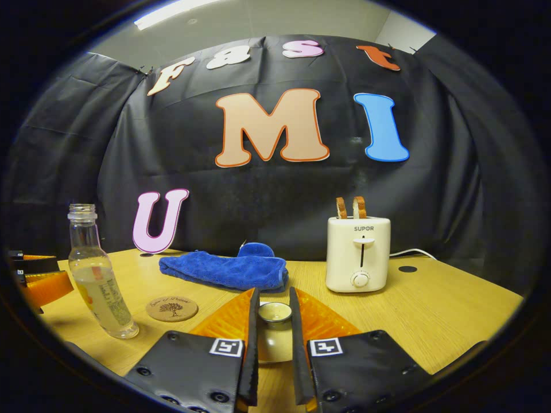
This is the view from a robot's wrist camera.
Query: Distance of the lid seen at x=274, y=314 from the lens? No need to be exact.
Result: 0.11 m
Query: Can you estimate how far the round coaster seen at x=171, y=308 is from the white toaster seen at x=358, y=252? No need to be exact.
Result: 0.37 m
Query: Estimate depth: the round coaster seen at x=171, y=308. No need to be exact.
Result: 0.24 m
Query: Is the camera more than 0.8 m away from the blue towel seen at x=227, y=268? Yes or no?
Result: no
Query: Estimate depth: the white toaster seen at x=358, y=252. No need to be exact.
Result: 0.32 m
